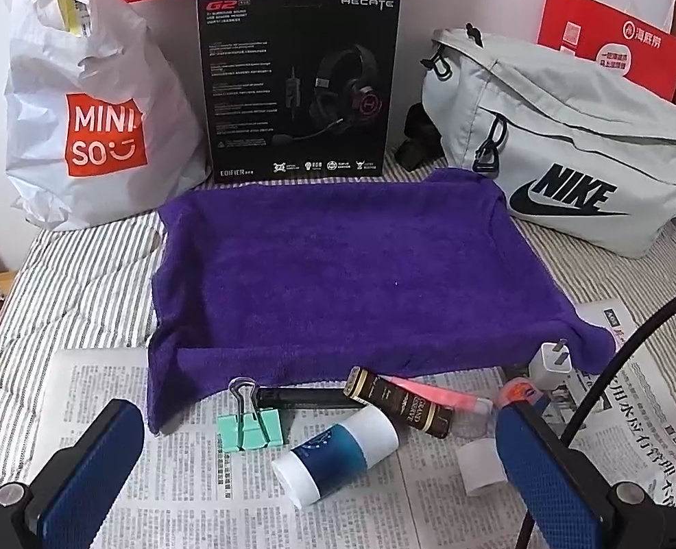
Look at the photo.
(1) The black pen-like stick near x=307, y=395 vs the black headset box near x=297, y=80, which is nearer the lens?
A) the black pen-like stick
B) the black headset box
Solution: A) the black pen-like stick
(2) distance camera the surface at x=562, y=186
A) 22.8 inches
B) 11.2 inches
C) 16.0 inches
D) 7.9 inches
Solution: C) 16.0 inches
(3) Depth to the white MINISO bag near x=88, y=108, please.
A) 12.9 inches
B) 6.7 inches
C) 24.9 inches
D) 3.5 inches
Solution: A) 12.9 inches
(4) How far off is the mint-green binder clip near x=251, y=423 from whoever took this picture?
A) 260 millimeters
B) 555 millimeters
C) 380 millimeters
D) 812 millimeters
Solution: A) 260 millimeters
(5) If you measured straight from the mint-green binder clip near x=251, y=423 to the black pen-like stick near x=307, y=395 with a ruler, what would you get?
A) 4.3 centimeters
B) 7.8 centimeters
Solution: A) 4.3 centimeters
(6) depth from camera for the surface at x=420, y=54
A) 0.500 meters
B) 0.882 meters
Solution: A) 0.500 meters
